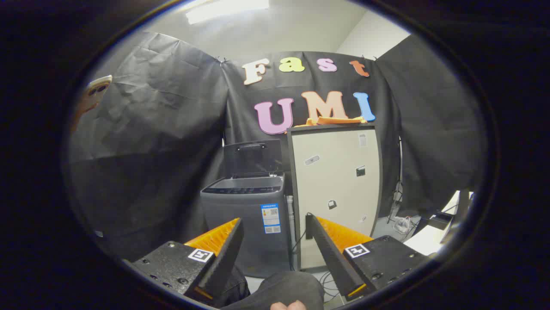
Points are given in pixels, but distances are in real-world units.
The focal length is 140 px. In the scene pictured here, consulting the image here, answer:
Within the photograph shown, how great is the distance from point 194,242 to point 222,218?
19.34 inches

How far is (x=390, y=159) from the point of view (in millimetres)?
931

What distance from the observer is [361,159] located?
0.461 meters

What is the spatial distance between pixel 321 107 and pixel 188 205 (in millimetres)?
1151

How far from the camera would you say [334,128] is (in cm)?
46.2

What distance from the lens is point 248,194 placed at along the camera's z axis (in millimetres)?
486

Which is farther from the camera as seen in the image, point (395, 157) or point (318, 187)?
point (395, 157)

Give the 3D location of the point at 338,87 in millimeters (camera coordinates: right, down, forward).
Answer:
(483, -680, 920)

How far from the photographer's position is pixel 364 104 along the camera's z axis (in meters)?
0.907

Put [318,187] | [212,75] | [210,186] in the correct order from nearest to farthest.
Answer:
[318,187] < [210,186] < [212,75]

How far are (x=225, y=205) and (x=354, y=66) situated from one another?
1592mm

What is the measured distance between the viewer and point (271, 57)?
93.0 cm

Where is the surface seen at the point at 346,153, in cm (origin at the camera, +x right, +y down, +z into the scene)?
(24.6, -3.0, 46.6)

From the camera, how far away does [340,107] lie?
3.007 ft

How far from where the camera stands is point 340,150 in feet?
1.534

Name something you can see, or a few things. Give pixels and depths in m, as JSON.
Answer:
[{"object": "tall cream cabinet", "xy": [337, 189], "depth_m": 0.479}, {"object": "grey top-loading washing machine", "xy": [249, 215], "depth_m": 0.485}, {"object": "orange cloth", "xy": [332, 121], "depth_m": 0.458}]

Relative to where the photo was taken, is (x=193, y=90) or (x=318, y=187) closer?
(x=318, y=187)

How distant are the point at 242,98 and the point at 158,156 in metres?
0.792
